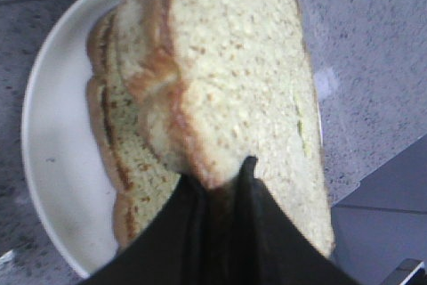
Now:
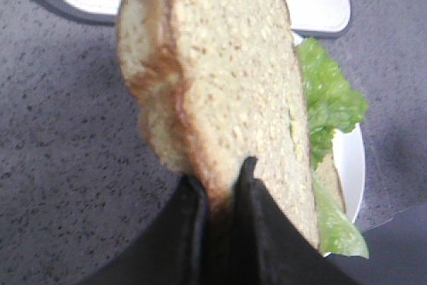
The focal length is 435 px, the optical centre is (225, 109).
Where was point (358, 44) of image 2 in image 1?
out of view
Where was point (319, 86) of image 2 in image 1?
hidden
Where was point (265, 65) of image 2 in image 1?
moved
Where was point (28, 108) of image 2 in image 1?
out of view
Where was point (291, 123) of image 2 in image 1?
moved
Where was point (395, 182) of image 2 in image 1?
[364, 139]
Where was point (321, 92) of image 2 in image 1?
hidden
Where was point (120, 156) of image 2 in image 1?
out of view
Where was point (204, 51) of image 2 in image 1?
moved
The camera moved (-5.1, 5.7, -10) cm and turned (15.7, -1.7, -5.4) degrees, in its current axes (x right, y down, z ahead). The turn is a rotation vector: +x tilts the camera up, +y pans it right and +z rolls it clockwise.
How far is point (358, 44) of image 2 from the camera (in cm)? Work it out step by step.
In image 1: out of view, so can't triangulate
Depth ~ 45.4 cm
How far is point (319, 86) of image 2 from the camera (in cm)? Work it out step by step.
In image 1: hidden, so can't triangulate
Depth ~ 30.7 cm
